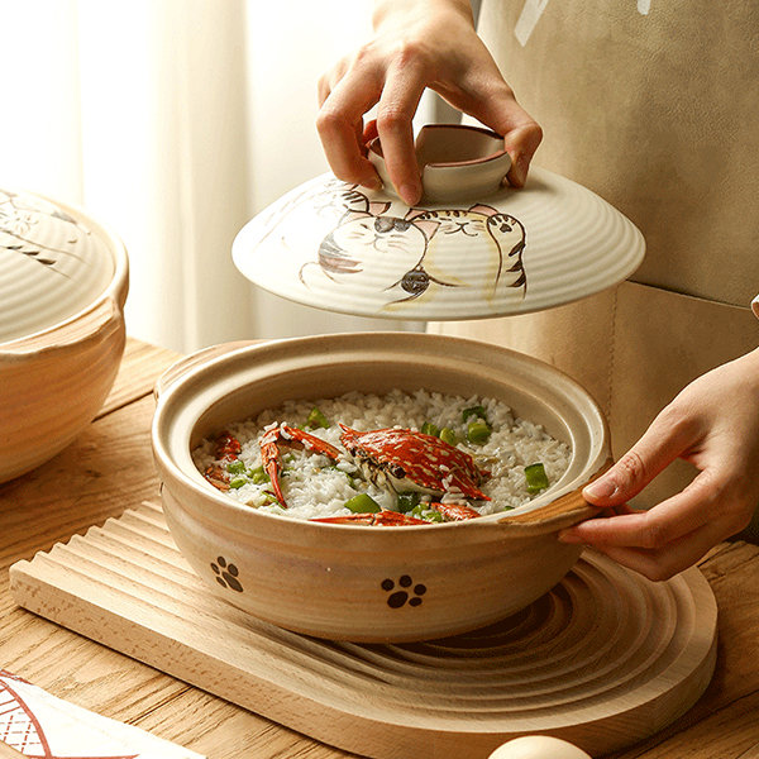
(1) How far into the scene is the pot rim @ [306, 525], counting from the camera (cm)?
Solution: 82.6
(2) What length does the pot rim @ [306, 525] have (cm)?
Solution: 22.6
(3) What's the overall length of the ridged wooden tray @ [395, 691] (cm)?
Solution: 34.1
(4) How long is the pot lid @ [442, 239] in reality (cm)?
Solution: 20.0
